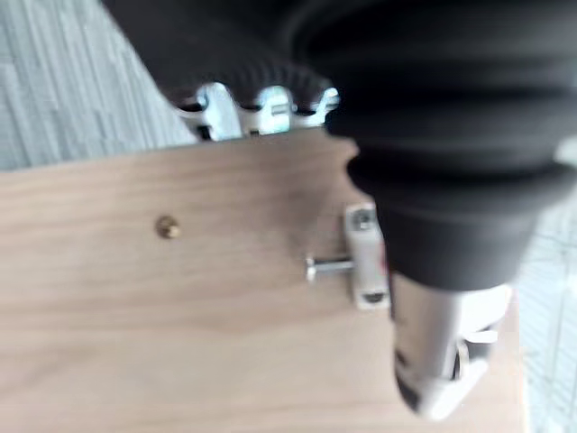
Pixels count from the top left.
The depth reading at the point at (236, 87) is 8.0 cm.
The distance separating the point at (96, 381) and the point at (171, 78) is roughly 9.2 cm.
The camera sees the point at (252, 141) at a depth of 7.5 cm.
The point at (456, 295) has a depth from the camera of 5.7 cm.
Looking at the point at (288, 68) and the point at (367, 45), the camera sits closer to the point at (367, 45).
